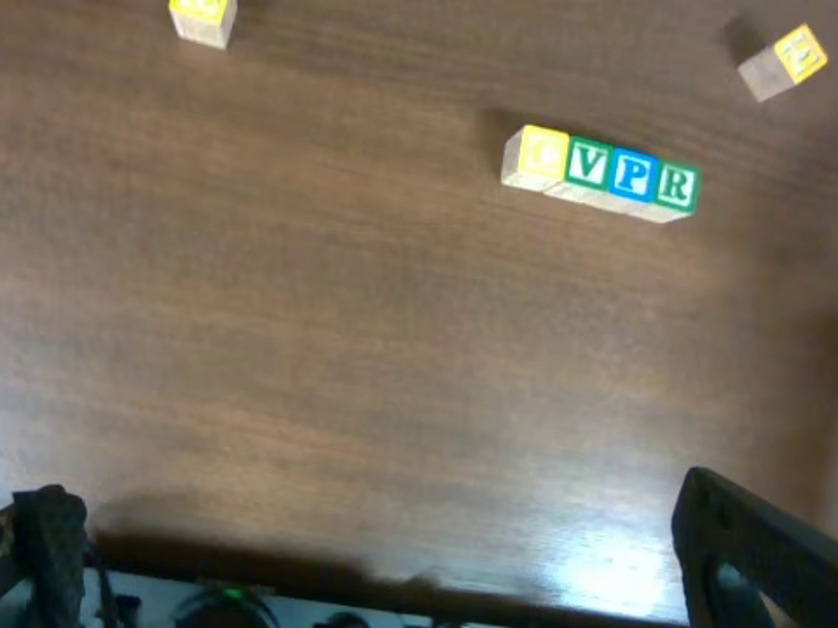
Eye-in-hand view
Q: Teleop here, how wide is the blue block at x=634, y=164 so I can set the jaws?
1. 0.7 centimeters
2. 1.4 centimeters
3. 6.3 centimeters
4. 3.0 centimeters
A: 4
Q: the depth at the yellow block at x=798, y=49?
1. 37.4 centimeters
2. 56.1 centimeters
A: 1
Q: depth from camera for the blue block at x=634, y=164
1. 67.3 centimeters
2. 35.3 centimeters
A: 2
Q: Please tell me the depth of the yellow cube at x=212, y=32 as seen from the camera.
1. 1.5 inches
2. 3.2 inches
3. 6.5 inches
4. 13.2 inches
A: 4
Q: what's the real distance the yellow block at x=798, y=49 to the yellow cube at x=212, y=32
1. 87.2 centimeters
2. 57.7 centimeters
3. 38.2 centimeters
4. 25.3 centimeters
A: 3
